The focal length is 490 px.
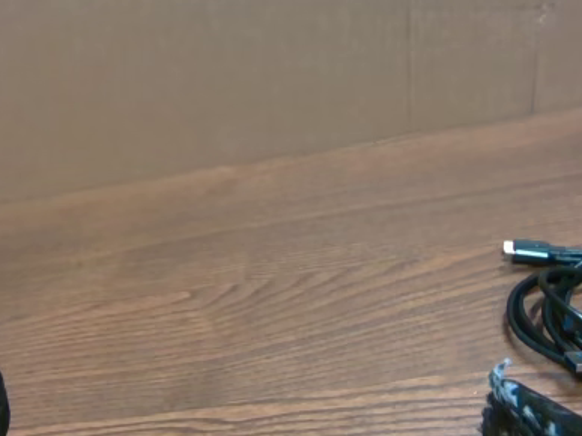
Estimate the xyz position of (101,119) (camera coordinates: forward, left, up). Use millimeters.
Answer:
(589, 234, 122)

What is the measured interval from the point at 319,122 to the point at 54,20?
32.7cm

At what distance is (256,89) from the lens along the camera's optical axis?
58.4cm

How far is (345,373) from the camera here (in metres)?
0.309

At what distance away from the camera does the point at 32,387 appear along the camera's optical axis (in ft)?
1.090

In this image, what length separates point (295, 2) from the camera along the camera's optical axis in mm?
542

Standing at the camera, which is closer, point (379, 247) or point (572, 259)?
point (572, 259)

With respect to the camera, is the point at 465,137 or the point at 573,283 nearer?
the point at 573,283

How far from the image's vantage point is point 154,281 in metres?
0.424

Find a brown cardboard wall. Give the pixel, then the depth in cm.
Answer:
(220, 60), 56.6 cm

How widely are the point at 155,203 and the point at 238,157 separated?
0.127 metres

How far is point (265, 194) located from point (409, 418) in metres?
0.311

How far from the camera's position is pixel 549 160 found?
50.9cm

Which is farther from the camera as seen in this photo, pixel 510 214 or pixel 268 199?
pixel 268 199

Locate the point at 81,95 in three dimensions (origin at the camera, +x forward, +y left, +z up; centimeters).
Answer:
(57.3, 25.3, 14.8)

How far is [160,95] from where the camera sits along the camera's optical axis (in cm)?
58.0

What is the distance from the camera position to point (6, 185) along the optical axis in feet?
2.043

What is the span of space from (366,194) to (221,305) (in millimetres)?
202
